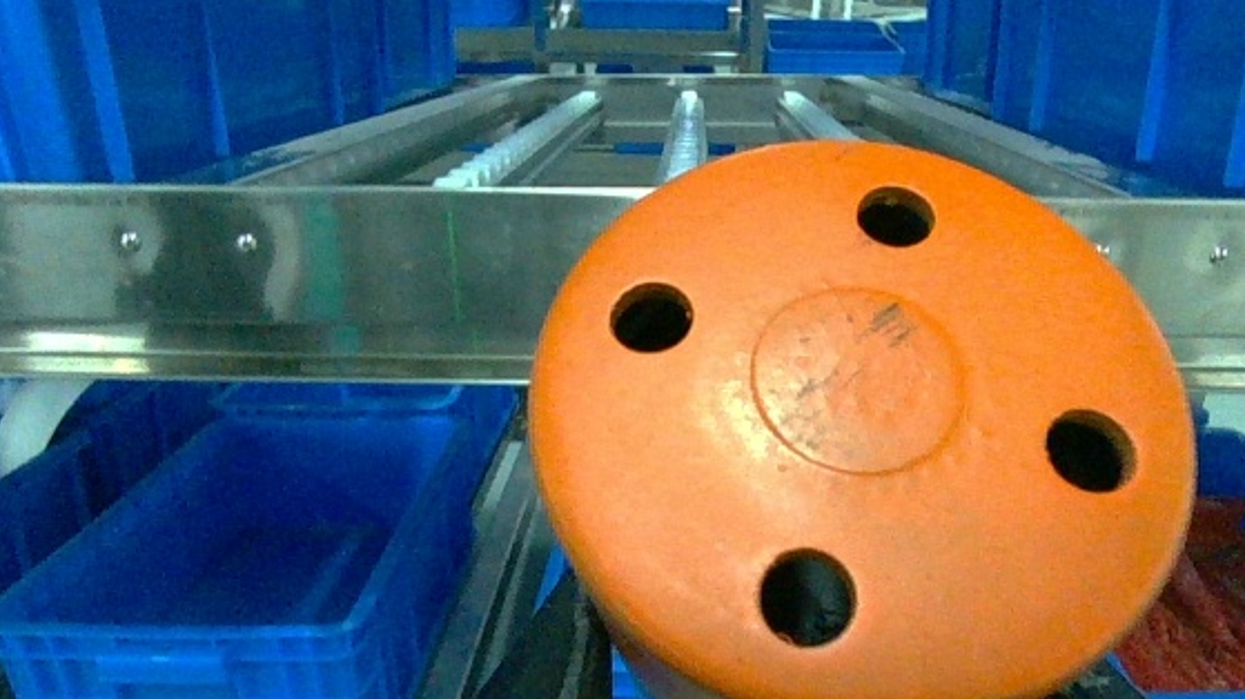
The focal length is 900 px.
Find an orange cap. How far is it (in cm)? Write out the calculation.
Position in the image: (865, 439)
Endpoints: (531, 437), (1192, 437)
Span in the image = 1192 − 531 = 661 px
Physical span ≈ 4.8 cm
Distance = focal length × physical span / span in the image = 900 × 4.8 / 661 = 6.5 cm
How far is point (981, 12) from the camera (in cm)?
102.2
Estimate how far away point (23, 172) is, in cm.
42.7
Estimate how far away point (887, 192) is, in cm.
7.2
